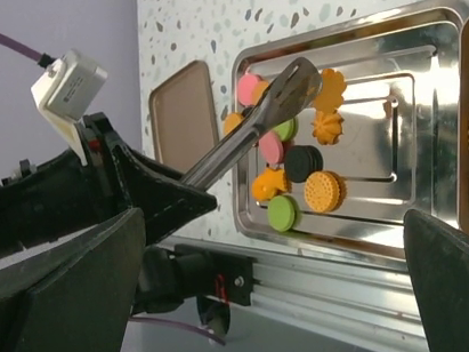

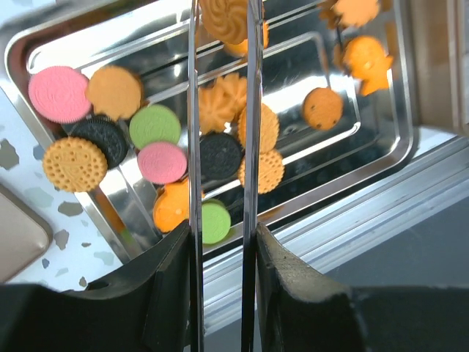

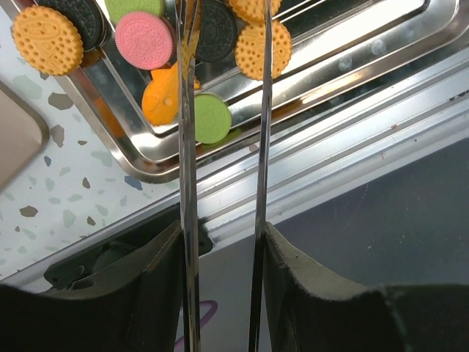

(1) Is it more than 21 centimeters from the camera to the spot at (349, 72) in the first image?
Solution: yes
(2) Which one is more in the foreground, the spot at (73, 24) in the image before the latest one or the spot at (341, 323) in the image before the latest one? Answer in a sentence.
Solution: The closer one is the spot at (341, 323) in the image before the latest one.
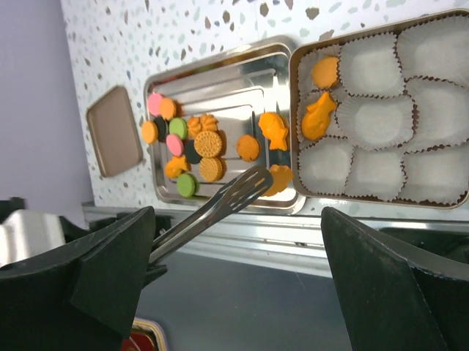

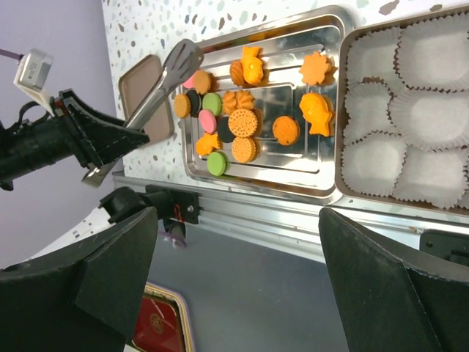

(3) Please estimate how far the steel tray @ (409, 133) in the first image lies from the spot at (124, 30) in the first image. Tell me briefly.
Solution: Somewhere around 69.6 centimeters.
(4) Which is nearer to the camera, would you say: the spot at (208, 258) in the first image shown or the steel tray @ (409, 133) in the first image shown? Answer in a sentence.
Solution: The steel tray @ (409, 133) in the first image shown sits closer.
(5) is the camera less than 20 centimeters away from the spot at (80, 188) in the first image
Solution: no
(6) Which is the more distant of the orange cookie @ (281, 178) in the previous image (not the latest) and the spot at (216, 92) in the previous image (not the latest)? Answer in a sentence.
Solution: The spot at (216, 92) in the previous image (not the latest) is the more distant one.
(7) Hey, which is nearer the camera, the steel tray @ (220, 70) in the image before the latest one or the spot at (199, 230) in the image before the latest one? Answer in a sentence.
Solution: The spot at (199, 230) in the image before the latest one sits closer.
